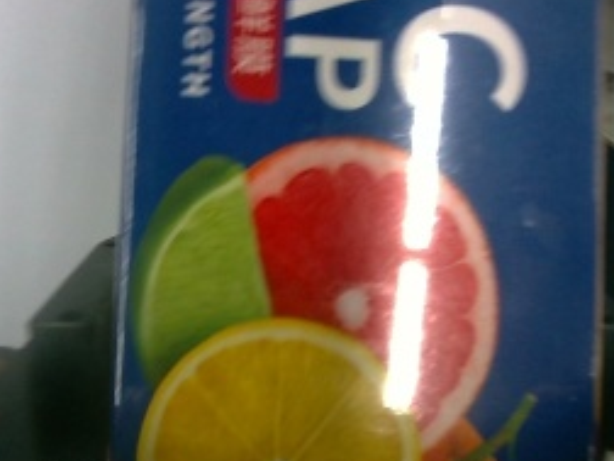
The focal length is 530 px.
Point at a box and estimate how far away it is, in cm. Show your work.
Position in the image: (359, 298)
Opposite edges: (124, 280), (599, 283)
Span in the image = sqrt((599 - 124)^2 + (283 - 280)^2) = 475 px
Real span: about 5.1 cm
Depth = focal length * real span / span in the image = 530 * 5.1 / 475 = 5.7 cm
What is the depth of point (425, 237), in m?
0.061
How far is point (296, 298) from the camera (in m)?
0.056
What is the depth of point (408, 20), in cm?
6.0
